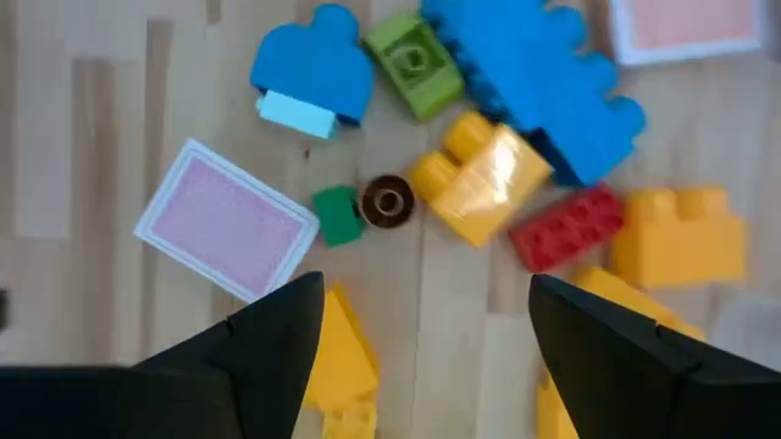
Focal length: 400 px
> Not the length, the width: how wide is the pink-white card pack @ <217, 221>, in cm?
Approx. 6.4 cm
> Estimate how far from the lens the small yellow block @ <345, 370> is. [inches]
Approx. 9.0 in
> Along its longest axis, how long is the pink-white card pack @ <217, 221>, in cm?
Approx. 9.1 cm
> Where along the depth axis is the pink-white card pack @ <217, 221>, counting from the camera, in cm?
Approx. 23.2 cm
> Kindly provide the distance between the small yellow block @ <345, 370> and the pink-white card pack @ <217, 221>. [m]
Approx. 0.114 m
